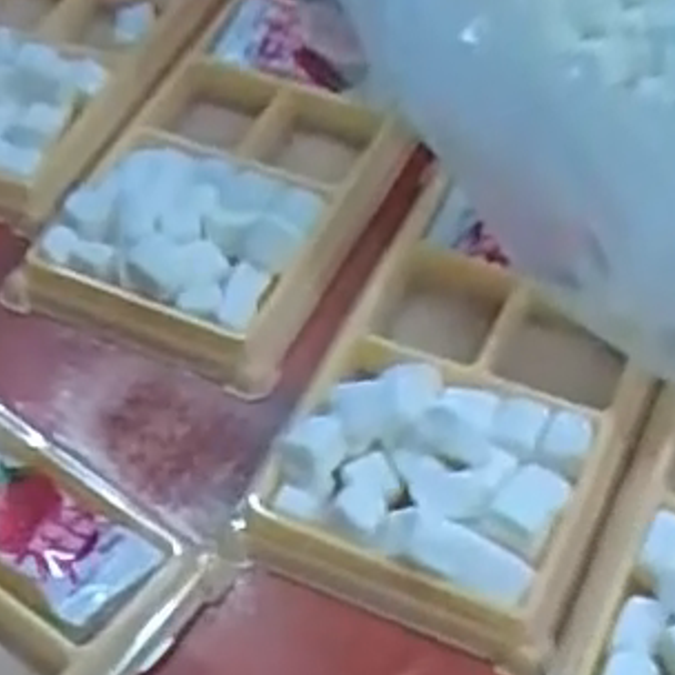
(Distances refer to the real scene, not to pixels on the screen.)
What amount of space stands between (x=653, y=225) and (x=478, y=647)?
118mm

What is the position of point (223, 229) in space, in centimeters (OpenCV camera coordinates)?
(-3.1, -2.9, 35.9)

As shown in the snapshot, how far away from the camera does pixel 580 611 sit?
0.973 ft

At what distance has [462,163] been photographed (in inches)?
14.58

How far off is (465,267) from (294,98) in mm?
84

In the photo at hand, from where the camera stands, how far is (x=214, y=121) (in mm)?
406

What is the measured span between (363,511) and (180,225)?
0.100m

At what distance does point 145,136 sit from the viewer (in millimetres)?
393

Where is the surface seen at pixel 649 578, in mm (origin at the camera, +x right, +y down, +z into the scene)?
(68, 53, 297)

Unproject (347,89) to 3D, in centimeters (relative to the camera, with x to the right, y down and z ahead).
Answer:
(0.3, -7.2, 39.7)

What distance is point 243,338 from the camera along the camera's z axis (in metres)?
0.339

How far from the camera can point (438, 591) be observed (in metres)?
0.294

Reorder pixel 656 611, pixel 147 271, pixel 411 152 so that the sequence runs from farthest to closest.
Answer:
1. pixel 411 152
2. pixel 147 271
3. pixel 656 611

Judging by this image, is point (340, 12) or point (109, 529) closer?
point (109, 529)

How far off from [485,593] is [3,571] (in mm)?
107

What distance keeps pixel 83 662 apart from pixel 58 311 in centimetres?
10.4

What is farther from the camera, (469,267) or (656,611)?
(469,267)

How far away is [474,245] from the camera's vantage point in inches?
14.29

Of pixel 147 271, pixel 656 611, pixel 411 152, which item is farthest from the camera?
pixel 411 152

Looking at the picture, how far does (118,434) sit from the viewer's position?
0.349 metres

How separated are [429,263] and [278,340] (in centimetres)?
4.5

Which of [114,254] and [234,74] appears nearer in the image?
[114,254]

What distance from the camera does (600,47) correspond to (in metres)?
0.389
